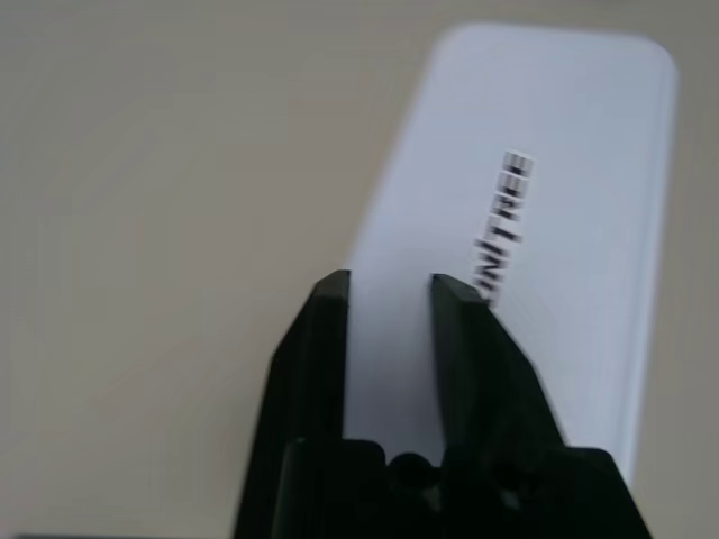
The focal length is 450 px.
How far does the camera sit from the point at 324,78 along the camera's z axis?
205 millimetres

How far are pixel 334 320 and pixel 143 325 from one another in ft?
0.360

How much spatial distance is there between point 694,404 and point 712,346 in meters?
0.019

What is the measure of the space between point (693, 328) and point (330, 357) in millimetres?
118

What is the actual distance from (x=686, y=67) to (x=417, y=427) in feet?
0.569

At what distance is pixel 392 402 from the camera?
0.124 meters

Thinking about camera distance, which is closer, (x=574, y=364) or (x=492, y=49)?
(x=574, y=364)

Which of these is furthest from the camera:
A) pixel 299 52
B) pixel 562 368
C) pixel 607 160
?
pixel 299 52

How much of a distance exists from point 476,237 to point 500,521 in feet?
0.313

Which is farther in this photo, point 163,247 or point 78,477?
point 163,247

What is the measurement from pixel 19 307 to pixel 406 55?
202 mm

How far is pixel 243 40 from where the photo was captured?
228 millimetres

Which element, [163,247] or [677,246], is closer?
[677,246]

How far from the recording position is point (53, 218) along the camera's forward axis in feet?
0.674

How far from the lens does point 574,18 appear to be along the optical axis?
0.193 metres

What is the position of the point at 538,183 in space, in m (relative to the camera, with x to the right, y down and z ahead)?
(0.062, -0.030, 0.154)

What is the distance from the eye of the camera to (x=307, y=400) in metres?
0.074

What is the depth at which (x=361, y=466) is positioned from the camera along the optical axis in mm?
61

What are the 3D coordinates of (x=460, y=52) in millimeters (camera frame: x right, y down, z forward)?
(42, -93, 188)

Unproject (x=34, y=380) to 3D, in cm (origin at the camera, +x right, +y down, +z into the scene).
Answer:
(-12.8, 4.3, 16.9)

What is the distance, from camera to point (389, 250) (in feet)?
0.461

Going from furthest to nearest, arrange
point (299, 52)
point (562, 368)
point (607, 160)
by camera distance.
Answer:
point (299, 52), point (607, 160), point (562, 368)

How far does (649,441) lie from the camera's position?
0.123m
